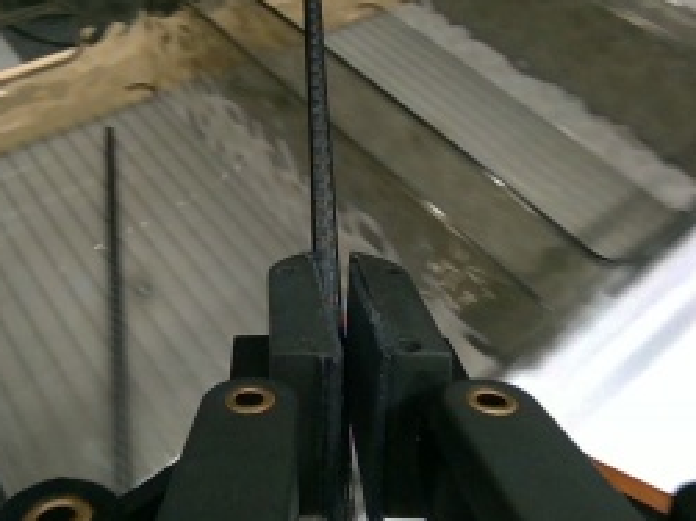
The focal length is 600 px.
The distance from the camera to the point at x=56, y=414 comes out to 21.7 centimetres.
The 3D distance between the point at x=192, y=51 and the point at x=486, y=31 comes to 19.0 centimetres.
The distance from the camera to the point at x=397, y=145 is 25.1 centimetres.
